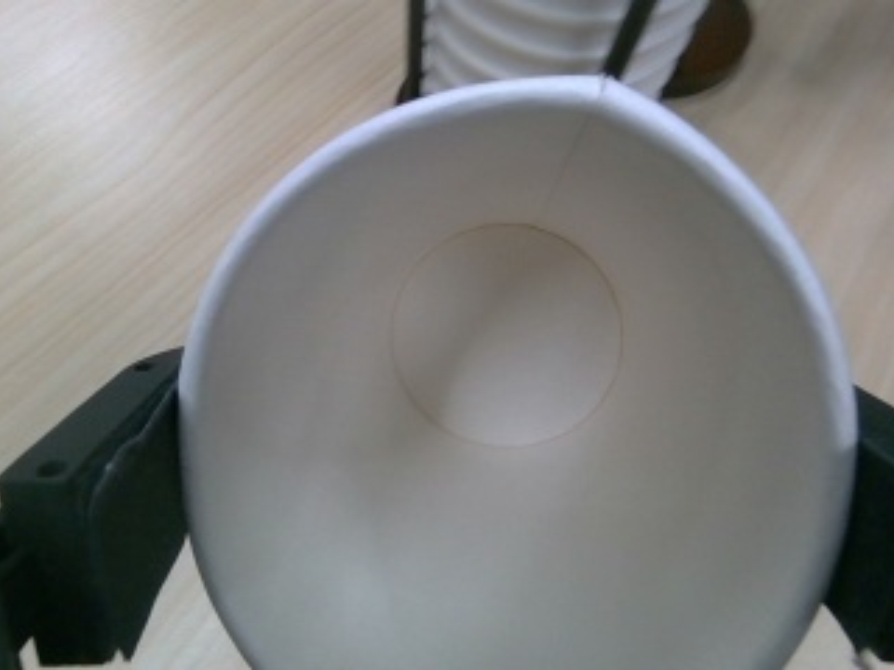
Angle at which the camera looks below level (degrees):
63 deg
